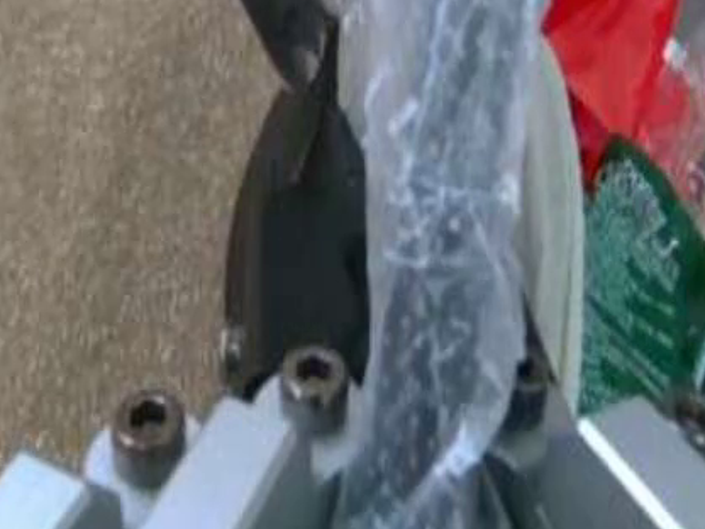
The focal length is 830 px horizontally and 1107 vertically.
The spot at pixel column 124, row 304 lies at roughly 33.9 cm from the camera.
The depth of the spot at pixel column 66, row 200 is 34.1 cm.
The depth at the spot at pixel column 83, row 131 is 35.1 cm.
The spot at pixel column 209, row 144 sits 36.6 cm from the camera.
